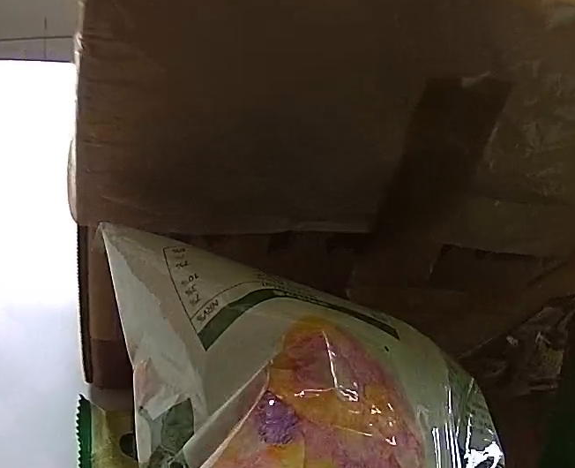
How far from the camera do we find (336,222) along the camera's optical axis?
0.225m

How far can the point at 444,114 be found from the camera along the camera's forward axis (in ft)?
0.648

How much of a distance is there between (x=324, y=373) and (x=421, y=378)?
0.090ft

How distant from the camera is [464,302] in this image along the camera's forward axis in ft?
0.855

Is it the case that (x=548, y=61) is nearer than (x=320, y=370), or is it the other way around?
(x=320, y=370)

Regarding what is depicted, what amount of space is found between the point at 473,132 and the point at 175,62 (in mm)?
95

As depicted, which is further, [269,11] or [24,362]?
[24,362]

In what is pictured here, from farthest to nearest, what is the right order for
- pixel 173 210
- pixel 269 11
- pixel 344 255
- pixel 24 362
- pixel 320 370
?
pixel 24 362 > pixel 344 255 > pixel 173 210 > pixel 269 11 > pixel 320 370

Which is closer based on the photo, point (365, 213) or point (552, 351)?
point (365, 213)

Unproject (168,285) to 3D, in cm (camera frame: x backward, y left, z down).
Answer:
(-16.8, 3.1, 1.3)

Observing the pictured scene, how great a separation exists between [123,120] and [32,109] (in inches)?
10.55

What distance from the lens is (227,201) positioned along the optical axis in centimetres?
21.1

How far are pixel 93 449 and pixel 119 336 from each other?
0.046m

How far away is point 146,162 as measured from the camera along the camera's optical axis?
195 mm

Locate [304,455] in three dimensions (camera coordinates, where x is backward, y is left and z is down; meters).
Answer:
(-0.115, -0.003, 0.040)

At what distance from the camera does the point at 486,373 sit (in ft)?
0.974

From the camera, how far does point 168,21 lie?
0.163m

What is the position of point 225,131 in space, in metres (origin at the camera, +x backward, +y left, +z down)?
(-0.191, 0.018, -0.030)

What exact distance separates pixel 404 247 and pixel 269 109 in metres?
0.078

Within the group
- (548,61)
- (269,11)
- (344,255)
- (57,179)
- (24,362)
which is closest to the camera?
(269,11)

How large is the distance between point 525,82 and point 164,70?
0.107m

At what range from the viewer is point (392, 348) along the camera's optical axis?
0.149 m

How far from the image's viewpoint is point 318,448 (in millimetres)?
117
